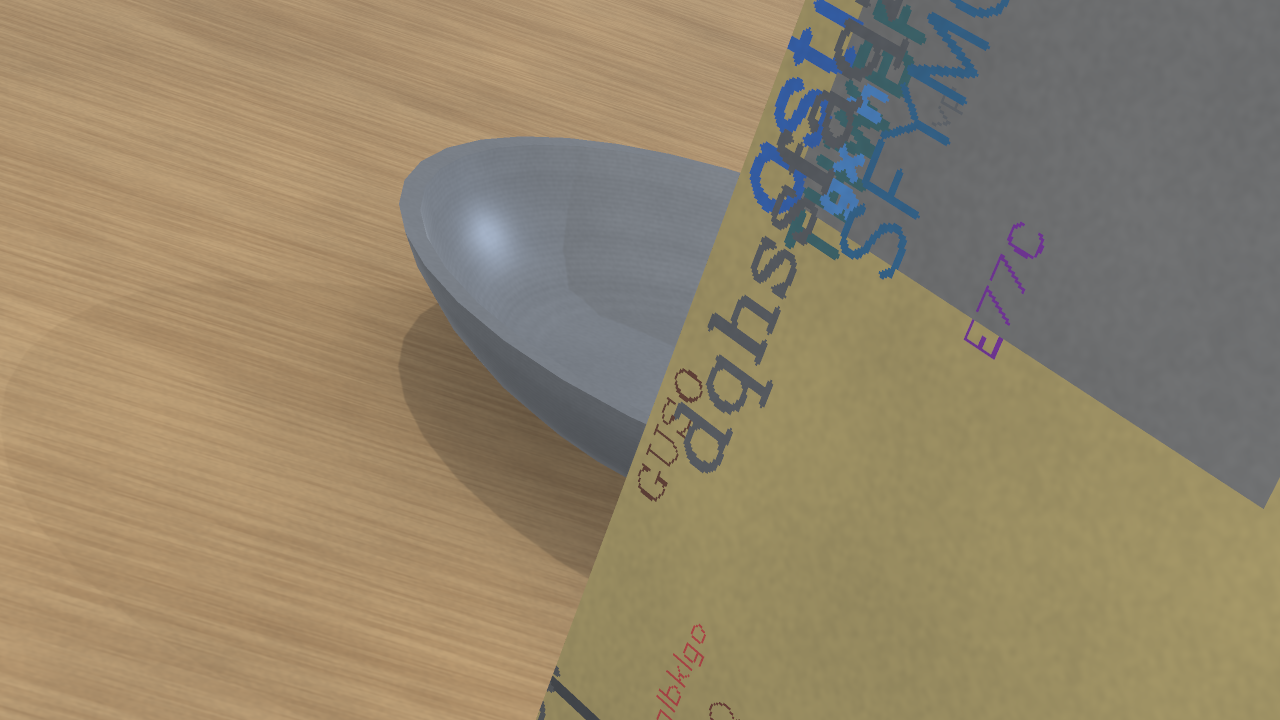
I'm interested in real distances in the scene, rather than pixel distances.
(1) Point x=612, y=486 is how far from point x=970, y=528? Roughly is fine. Reply in plain English.
Solution: approx 16 cm
(2) Point x=599, y=573 is how far from point x=770, y=202? Roughly is fine. Reply in plain English.
Solution: approx 3 cm
(3) Point x=411, y=63 is how far from point x=1242, y=386? Roughly is fine. Reply in plain English.
Solution: approx 32 cm
(4) Estimate the camera's range to point x=411, y=63. Roughly is fine. Reply in plain English.
Solution: Around 42 cm.
(5) Quick one: point x=599, y=573 or point x=612, y=486, which is farther out from the camera? Reply in plain English.
Solution: I'd go with point x=612, y=486.
(6) Where along the depth axis is point x=1051, y=265, counting from the camera? Roughly is fine. Reply in plain English.
Solution: Roughly 12 cm from the viewpoint.
(7) In this picture, how far from the camera is point x=1242, y=386? Roughly is fine. Reply in plain English.
Solution: 12 cm from the camera.
